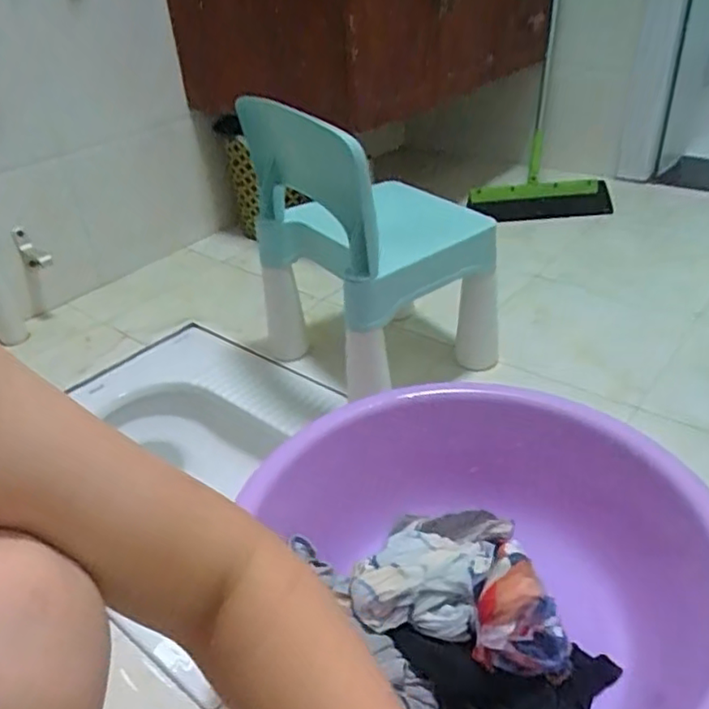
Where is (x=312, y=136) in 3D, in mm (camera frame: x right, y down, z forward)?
(-46, -241, 694)

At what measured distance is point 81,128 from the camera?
111.9 centimetres

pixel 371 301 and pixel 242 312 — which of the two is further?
pixel 242 312

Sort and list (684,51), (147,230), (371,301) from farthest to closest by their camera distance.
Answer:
(684,51) → (147,230) → (371,301)

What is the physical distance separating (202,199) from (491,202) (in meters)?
0.643

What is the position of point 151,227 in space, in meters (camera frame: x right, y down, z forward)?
(-0.406, -0.253, 1.254)

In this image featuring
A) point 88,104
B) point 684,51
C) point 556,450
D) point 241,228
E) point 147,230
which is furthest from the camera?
point 684,51

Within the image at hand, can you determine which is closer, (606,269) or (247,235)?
(606,269)

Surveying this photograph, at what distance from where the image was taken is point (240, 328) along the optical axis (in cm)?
112.4

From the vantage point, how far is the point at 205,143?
1.277 metres

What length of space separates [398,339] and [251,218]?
486 millimetres

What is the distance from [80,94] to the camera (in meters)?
1.102

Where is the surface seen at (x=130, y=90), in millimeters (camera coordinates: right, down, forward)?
(-412, -485, 1153)

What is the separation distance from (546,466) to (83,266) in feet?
2.949

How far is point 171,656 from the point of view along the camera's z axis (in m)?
0.614

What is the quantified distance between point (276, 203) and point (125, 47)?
499 mm

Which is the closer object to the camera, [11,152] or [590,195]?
[11,152]

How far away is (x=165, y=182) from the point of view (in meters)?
1.258

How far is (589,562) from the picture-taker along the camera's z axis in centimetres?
63.3

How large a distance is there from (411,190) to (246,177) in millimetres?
492

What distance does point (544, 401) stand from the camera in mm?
668

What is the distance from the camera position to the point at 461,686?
0.524 m

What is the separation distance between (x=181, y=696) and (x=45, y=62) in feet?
3.304
